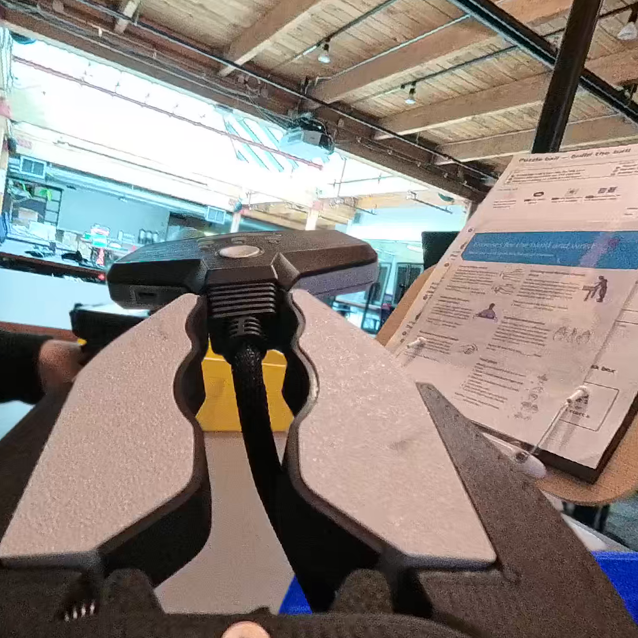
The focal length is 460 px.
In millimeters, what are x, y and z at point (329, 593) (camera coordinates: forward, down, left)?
(102, 60, -1)

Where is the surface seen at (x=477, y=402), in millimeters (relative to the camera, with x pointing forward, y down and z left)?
(537, 93, -163)

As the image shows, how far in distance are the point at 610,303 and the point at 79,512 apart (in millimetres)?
570

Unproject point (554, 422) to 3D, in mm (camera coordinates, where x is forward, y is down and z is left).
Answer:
(476, 99, -212)

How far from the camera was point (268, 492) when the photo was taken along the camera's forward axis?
0.114 meters

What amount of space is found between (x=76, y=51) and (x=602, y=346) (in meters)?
5.799

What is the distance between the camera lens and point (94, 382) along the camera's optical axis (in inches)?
3.41

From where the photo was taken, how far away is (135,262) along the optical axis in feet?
0.519

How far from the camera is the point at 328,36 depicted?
4838 millimetres

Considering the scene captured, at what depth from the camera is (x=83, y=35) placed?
4.643 meters

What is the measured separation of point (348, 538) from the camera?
0.067 m

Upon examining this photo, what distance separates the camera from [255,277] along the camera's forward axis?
14.5cm

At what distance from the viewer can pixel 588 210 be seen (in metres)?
0.629

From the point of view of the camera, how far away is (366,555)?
0.217ft
